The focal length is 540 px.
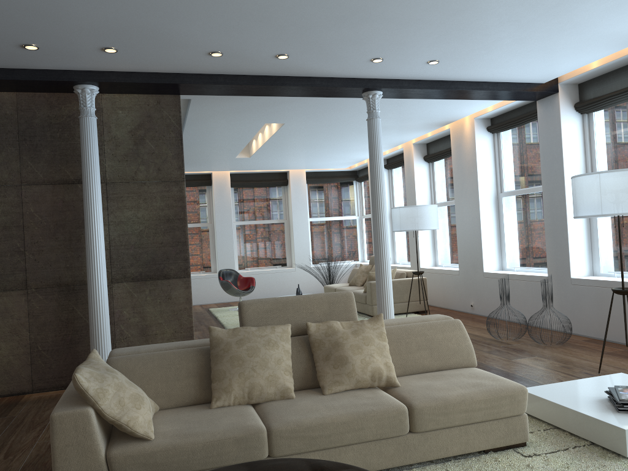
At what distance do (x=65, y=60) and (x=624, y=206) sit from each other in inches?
190

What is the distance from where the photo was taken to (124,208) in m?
5.49

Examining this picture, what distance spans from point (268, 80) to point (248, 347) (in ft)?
10.5

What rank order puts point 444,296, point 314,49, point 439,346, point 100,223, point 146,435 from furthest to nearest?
point 444,296 → point 100,223 → point 314,49 → point 439,346 → point 146,435

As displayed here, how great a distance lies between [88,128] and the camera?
5137 millimetres

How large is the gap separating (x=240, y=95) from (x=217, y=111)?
44.3 inches

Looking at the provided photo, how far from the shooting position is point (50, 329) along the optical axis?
527cm

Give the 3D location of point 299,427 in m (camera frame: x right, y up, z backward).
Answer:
(-0.07, -0.99, -2.80)

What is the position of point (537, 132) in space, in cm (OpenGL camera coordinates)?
(305, 141, -743)

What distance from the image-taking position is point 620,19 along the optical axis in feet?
15.0

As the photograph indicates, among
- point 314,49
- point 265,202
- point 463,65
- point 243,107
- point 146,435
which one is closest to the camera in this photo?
point 146,435

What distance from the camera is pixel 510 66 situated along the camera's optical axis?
569 centimetres

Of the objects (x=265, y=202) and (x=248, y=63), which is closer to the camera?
(x=248, y=63)

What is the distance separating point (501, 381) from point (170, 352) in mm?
2001

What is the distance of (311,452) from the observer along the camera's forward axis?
2823mm

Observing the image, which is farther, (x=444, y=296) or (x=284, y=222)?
(x=284, y=222)

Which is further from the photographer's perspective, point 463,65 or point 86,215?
point 463,65

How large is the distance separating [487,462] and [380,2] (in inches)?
123

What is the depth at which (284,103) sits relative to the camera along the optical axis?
6669 mm

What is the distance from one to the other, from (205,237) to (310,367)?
968 cm

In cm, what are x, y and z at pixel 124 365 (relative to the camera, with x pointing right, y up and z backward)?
(-110, -76, -316)

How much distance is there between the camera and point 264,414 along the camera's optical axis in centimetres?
295

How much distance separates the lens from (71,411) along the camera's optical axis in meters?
2.51
